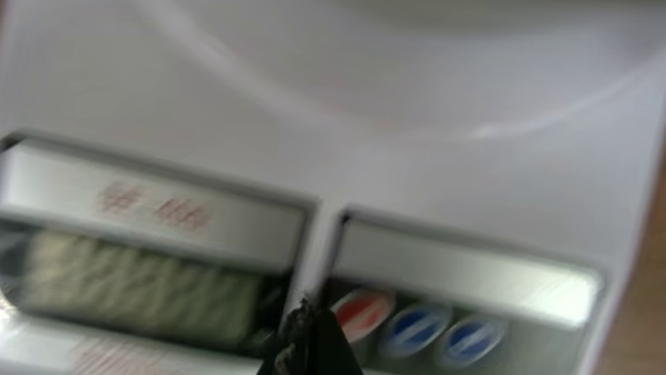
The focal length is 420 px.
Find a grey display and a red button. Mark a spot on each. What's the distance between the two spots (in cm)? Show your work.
Grey display: at (140, 288), depth ≈ 9.4 cm
Red button: at (361, 315), depth ≈ 9.8 cm
Difference across the image ≈ 5.1 cm
Depth difference = 9.8 - 9.4 = 0.4 cm
Total distance = sqrt(difference across the image^2 + depth difference^2) = sqrt(5.1^2 + 0.4^2) = 5.1 cm
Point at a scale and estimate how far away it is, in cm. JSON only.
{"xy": [293, 120], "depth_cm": 9.1}
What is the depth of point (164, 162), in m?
0.09
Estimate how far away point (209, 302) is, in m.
0.10
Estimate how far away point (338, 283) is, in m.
0.10
